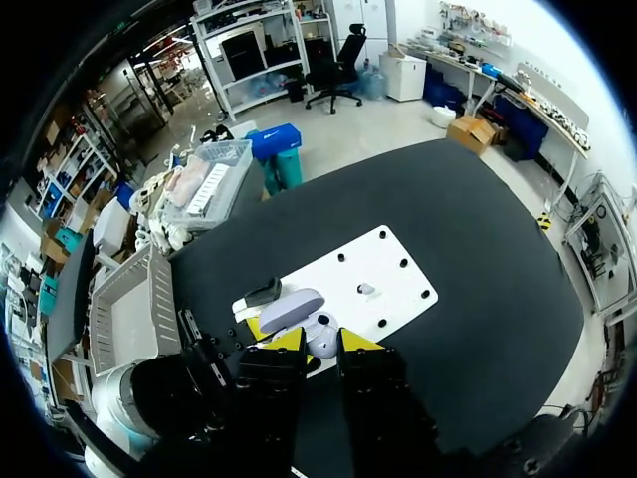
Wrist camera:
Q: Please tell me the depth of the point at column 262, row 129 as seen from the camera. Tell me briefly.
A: It's roughly 2.06 m from the lens.
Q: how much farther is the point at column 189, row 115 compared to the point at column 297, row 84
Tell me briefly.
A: The point at column 189, row 115 sits 1.00 m further back.
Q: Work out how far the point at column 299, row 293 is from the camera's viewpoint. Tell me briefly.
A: Maybe 0.13 m.
